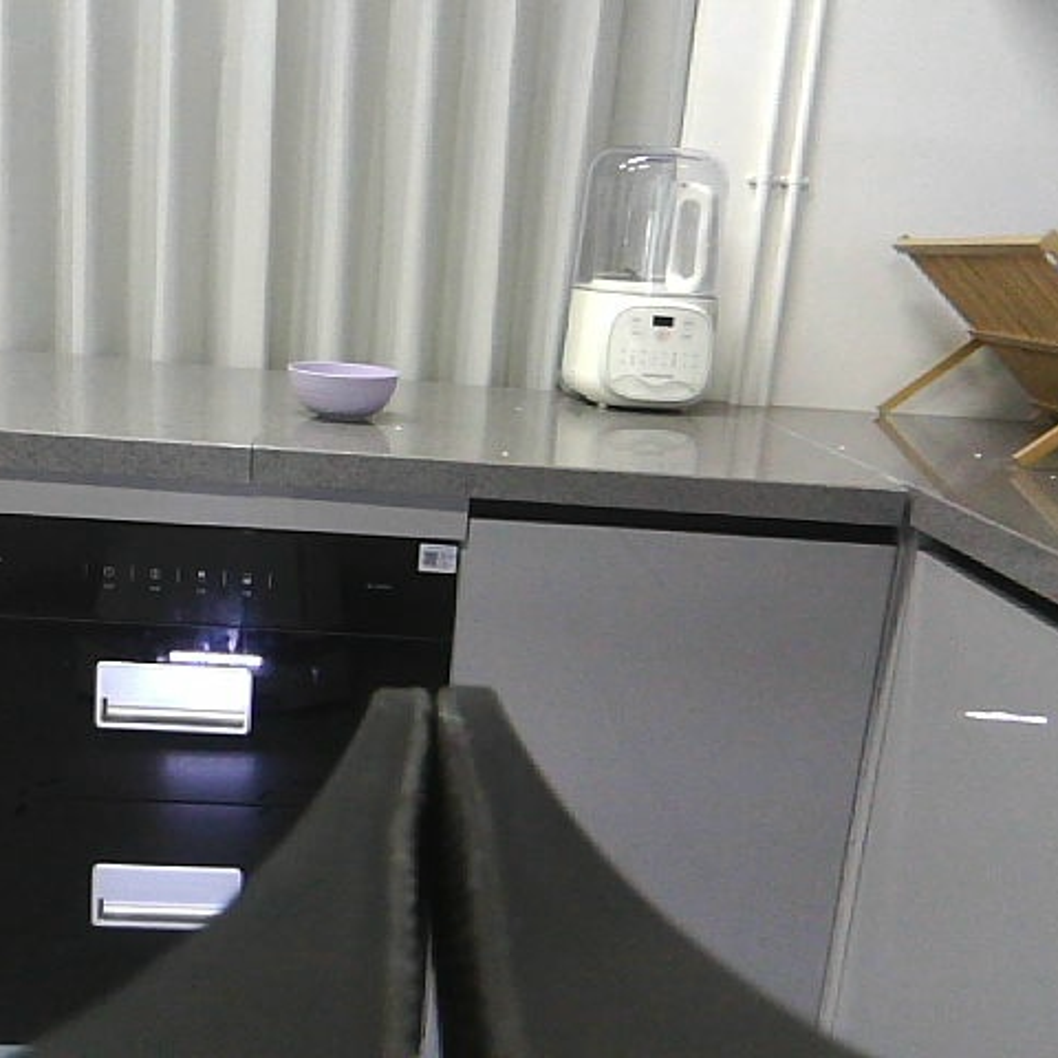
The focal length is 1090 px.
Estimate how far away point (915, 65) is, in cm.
166.3
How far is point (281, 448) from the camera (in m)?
1.117
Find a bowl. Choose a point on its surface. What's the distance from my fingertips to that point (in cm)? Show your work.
Where the fingertips would meet: at (438, 767), depth: about 12.0 cm
Bowl: at (344, 389), depth: about 125.7 cm
Forward = object depth - fingertip depth = 125.7 - 12.0 = 113.7 cm
Right of the fingertips: about -10.6 cm
Down from the fingertips: about -15.2 cm
Distance = sqrt(forward^2 + right^2 + down^2) = sqrt(113.7^2 + (-10.6)^2 + (-15.2)^2) = 115.2 cm
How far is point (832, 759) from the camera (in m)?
1.229
